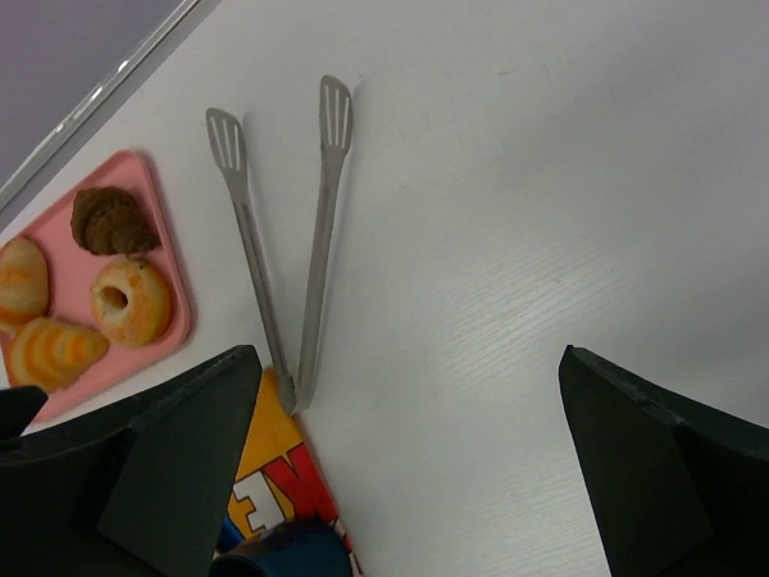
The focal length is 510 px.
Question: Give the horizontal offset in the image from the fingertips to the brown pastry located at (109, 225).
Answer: 28.7 cm to the left.

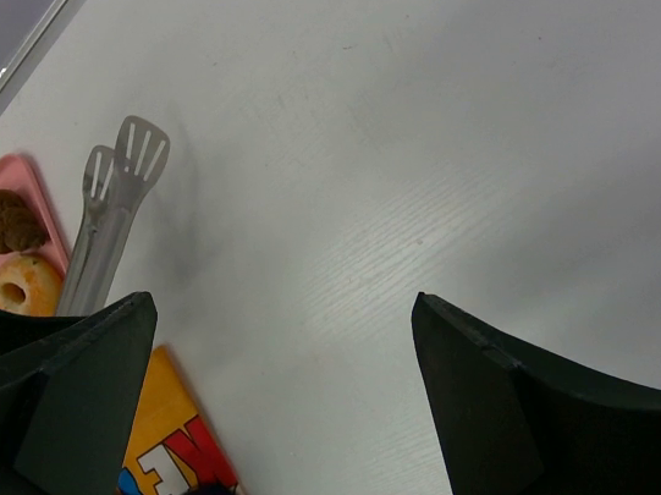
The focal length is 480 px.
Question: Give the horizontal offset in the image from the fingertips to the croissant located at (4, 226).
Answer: 28.8 cm to the left.

